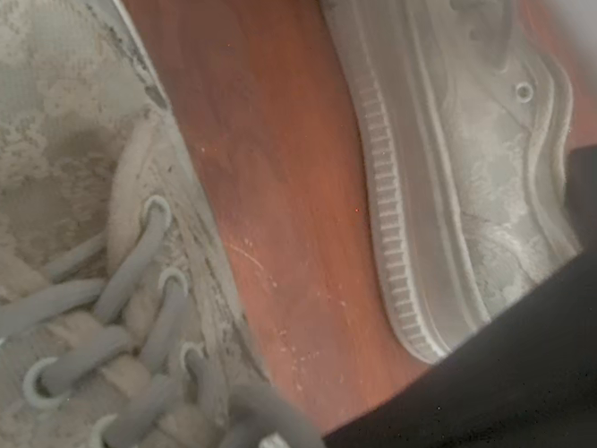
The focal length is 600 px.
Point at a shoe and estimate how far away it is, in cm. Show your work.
Position in the image: (464, 101)
Endpoints: (348, 80), (531, 40)
Size in the image = sqrt((531 - 348)**2 + (80 - 40)**2) = 187 px
True size ~ 7.9 cm
Depth = focal length * true size / size in the image = 600 * 7.9 / 187 = 25.3 cm
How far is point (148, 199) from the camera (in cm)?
13.4
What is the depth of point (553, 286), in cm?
10.8
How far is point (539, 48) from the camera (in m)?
0.256
